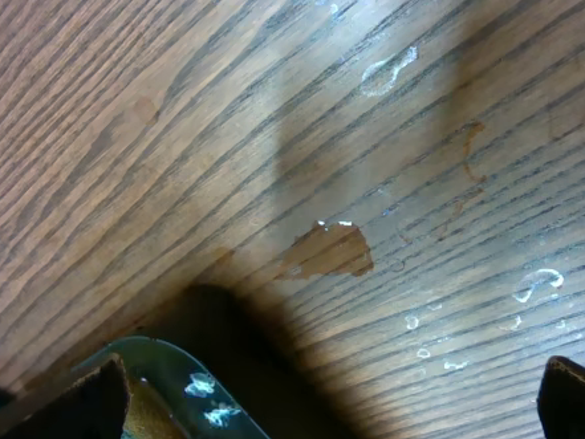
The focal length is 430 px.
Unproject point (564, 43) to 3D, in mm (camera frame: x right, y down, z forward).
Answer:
(78, -51, 116)

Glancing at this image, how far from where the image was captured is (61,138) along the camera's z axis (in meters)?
0.18

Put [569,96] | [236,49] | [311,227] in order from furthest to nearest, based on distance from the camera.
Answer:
1. [311,227]
2. [236,49]
3. [569,96]

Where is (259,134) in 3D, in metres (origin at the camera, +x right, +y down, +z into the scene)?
(-0.011, -0.030, 0.155)

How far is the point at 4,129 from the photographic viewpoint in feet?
0.61

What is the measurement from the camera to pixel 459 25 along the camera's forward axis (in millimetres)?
122

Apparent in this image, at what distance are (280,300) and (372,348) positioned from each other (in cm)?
4.4

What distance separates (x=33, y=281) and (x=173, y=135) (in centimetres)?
11.9

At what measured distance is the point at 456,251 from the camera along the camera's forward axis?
15.2 cm

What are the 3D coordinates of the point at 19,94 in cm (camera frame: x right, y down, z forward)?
(-10.7, -4.9, 17.8)

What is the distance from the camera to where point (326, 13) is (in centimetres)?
13.2

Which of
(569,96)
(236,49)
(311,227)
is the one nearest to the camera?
(569,96)

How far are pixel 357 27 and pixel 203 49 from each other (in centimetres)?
5.3

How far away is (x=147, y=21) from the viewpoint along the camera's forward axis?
0.492ft

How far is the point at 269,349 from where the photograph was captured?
0.647 feet

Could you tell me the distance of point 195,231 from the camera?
0.18 meters

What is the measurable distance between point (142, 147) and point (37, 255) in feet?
0.29

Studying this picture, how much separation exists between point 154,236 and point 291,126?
8.0cm

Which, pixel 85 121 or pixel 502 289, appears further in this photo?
pixel 85 121

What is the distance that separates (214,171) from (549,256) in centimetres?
12.6

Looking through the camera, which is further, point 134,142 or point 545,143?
point 134,142

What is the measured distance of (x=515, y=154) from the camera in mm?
132

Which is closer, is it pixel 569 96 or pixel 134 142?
pixel 569 96
